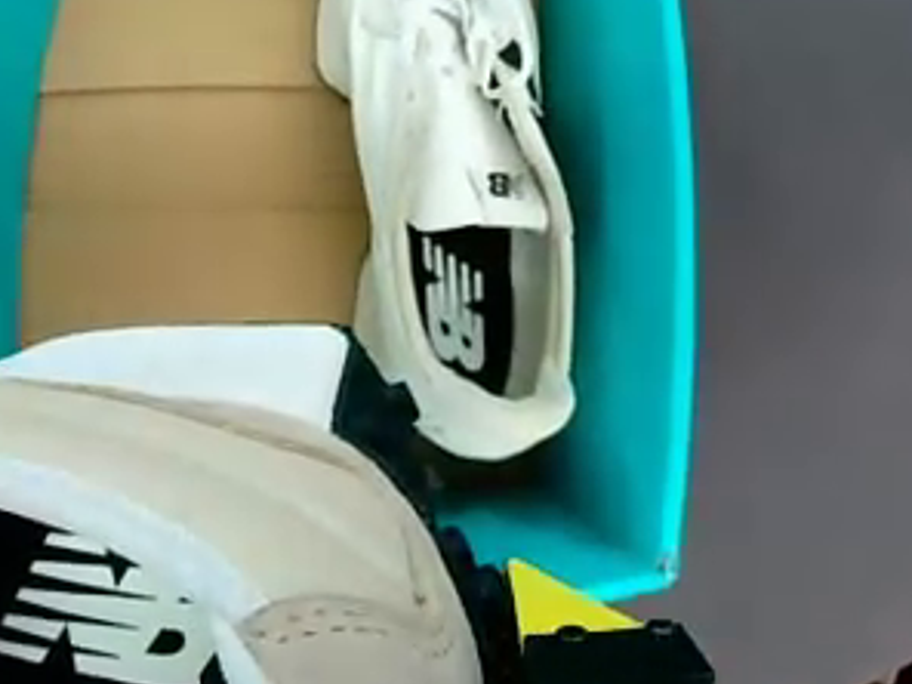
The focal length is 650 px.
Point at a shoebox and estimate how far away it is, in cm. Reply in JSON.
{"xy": [112, 146], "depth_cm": 29.6}
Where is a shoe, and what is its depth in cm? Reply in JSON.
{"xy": [426, 38], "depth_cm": 24.4}
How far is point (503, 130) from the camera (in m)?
0.25
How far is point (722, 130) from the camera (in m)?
0.38
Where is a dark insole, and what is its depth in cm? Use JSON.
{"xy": [460, 269], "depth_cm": 29.7}
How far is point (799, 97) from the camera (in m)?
0.40
